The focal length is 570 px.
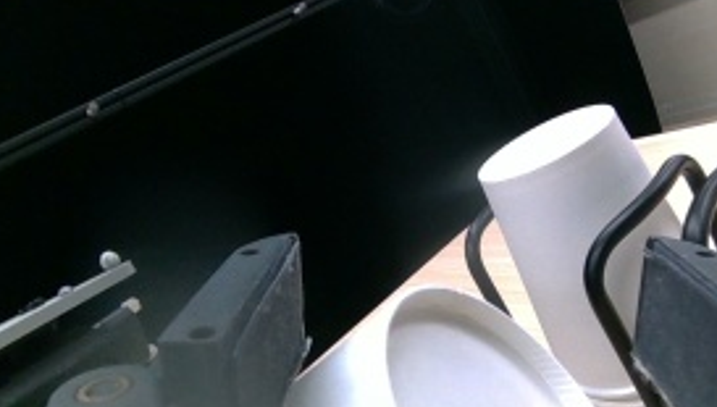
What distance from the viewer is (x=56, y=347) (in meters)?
0.179

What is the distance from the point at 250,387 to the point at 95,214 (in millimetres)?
1239

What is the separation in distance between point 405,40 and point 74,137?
849 millimetres

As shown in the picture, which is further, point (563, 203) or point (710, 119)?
point (710, 119)

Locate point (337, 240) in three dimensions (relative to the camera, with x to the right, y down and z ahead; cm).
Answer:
(-4.9, 9.3, 142.9)

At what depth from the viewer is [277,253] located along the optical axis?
9.5 centimetres

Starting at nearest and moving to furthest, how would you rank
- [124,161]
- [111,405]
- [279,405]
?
[111,405]
[279,405]
[124,161]

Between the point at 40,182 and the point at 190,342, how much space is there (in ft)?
4.076

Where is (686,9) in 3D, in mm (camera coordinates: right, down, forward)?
(885, -526, 1480)

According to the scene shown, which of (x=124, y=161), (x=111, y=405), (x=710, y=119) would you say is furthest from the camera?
(x=710, y=119)

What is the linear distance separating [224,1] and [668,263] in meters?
1.397

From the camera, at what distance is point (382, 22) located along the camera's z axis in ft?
5.088

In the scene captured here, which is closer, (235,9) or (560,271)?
(560,271)

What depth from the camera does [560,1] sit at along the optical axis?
52.89 inches

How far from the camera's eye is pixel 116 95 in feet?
4.022

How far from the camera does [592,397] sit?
20.4 cm

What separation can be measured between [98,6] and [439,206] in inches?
36.17

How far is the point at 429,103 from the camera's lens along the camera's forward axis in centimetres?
159.6

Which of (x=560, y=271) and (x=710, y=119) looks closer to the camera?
(x=560, y=271)

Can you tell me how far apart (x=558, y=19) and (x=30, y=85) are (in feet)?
3.759

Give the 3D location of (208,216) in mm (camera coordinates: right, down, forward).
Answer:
(-325, 31, 1301)

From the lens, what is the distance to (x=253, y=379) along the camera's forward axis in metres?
0.074

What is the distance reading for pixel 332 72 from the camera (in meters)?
1.467
